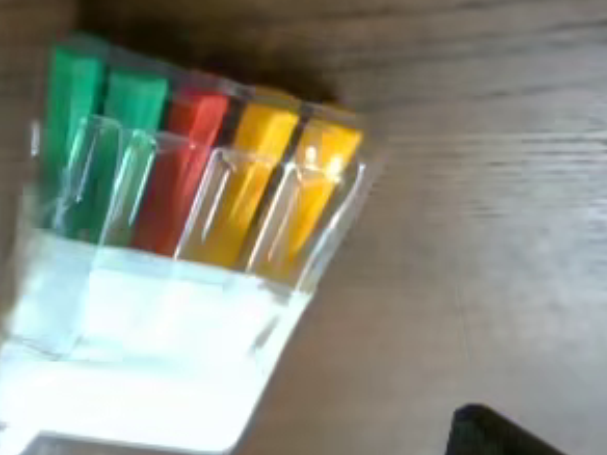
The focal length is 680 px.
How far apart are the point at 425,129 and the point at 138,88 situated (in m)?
0.069

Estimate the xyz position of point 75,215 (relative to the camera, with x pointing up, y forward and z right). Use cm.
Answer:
(0.2, 12.6, -4.4)

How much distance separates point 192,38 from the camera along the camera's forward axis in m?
0.137

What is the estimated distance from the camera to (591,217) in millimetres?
180

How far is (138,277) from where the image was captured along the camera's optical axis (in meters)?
0.134

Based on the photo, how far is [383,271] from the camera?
0.181 meters

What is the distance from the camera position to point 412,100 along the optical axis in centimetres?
15.4

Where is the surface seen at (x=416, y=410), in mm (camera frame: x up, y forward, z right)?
(-55, 214, 33)

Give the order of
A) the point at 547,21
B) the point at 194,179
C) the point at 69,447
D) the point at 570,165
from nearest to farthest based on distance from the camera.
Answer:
1. the point at 194,179
2. the point at 547,21
3. the point at 570,165
4. the point at 69,447

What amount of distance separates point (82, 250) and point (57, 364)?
0.030 m

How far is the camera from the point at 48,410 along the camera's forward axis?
0.150 meters

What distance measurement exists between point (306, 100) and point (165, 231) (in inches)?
1.68

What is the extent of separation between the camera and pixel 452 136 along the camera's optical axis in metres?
0.161

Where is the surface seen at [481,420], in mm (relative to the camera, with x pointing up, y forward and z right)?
(-25, 92, 22)

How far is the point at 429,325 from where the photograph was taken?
194mm

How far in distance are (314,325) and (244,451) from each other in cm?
5.6

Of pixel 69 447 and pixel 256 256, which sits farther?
pixel 69 447

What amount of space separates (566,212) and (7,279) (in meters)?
0.141

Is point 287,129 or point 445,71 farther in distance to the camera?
point 445,71

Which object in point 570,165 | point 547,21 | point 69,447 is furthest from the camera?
point 69,447

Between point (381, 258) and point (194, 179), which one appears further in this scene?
point (381, 258)

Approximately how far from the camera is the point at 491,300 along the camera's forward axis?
0.192 meters

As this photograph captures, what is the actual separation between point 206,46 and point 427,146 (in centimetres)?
5.6
